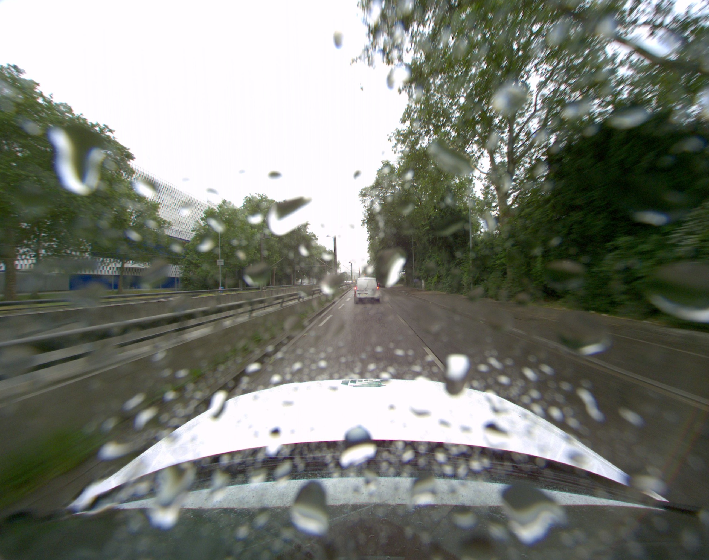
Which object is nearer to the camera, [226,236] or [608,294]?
[608,294]

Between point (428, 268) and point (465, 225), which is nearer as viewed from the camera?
point (465, 225)

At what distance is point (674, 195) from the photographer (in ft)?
25.4

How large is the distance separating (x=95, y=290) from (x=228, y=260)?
2808cm

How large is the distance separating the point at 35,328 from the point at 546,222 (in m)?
19.3

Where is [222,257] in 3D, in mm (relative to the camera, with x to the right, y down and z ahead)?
(-22845, -3388, 44278)

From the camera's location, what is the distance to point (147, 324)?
12618mm

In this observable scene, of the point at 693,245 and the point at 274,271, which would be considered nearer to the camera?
the point at 693,245

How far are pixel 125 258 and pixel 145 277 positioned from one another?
69.6ft

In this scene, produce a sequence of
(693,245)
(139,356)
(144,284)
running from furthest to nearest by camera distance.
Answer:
(144,284), (693,245), (139,356)

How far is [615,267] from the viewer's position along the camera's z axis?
8446 mm

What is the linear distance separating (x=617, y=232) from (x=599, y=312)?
310 cm

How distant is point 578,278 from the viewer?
36.7 ft

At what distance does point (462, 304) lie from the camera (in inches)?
590

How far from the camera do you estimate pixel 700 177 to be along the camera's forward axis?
25.7ft

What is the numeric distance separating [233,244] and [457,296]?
126 ft

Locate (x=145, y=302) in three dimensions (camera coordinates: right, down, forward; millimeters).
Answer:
(-10180, 1132, 12590)

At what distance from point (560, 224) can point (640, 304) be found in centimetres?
374

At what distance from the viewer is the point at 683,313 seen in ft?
23.2

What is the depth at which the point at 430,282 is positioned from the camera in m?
36.1

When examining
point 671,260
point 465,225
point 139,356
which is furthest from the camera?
point 465,225

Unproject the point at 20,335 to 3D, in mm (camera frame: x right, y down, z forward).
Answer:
(-10137, 1672, 7927)

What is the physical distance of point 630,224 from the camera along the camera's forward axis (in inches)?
405
